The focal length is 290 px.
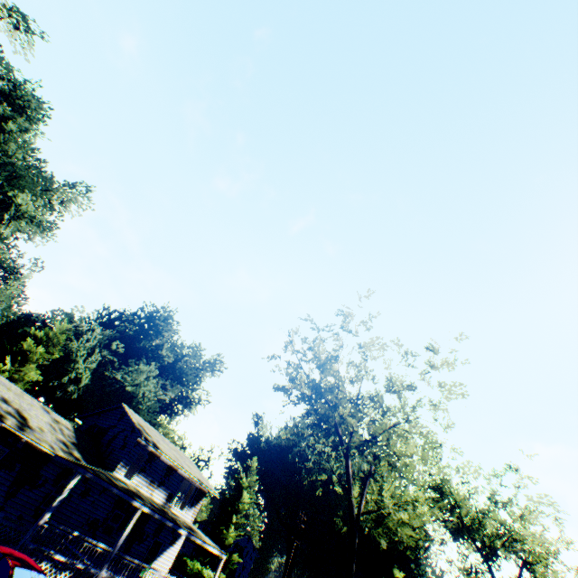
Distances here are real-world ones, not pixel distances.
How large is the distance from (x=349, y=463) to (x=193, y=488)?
1588cm

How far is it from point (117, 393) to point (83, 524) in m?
24.5

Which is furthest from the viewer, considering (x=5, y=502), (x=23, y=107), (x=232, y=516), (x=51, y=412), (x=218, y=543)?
(x=232, y=516)

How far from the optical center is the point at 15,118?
111 feet

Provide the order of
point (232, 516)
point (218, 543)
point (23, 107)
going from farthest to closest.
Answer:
point (232, 516)
point (218, 543)
point (23, 107)

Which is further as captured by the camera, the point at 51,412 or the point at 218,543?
the point at 218,543

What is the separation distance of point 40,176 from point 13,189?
361 cm

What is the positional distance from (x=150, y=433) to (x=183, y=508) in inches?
305

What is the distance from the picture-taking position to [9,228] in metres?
33.6

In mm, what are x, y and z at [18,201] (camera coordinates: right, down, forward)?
(-31412, -10121, 33562)

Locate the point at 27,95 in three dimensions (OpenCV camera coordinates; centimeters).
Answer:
(-3203, -2373, 3541)

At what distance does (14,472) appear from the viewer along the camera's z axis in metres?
17.5

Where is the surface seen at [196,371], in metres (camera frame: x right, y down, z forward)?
(-16.59, 14.81, 51.78)

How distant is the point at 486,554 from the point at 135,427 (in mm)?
43112

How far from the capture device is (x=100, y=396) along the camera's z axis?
131 feet

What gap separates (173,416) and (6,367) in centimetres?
2271

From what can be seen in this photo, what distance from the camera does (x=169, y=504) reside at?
25.2 meters

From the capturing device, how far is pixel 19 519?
17.4 meters

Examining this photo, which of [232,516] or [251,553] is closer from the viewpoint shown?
[232,516]

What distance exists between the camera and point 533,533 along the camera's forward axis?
3353 centimetres

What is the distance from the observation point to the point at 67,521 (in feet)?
63.4

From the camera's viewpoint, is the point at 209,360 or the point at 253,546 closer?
the point at 209,360

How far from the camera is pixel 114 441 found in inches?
977
